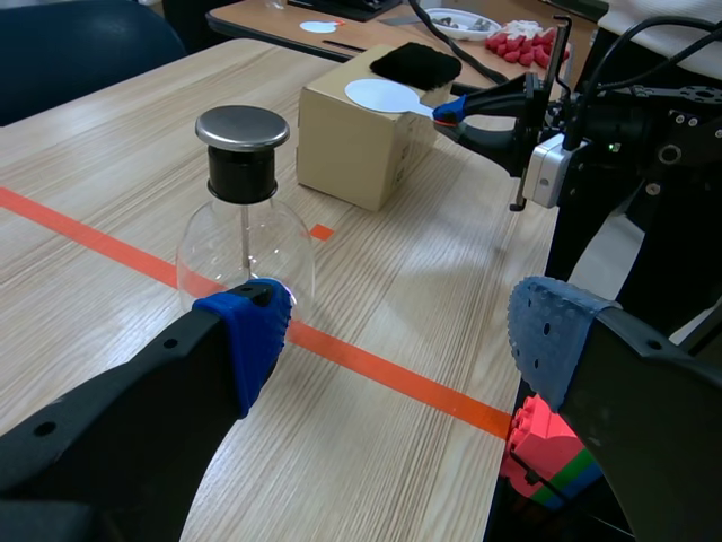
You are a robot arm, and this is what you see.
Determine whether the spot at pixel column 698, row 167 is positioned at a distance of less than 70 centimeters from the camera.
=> Yes.
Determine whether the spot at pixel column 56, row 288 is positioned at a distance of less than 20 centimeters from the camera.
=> No.
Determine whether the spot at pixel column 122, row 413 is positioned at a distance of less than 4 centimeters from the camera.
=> No.
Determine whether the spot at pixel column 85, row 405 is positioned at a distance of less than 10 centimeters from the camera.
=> Yes.
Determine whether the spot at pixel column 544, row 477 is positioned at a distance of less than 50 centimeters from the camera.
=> Yes.
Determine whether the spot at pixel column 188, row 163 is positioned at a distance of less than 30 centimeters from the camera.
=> No.
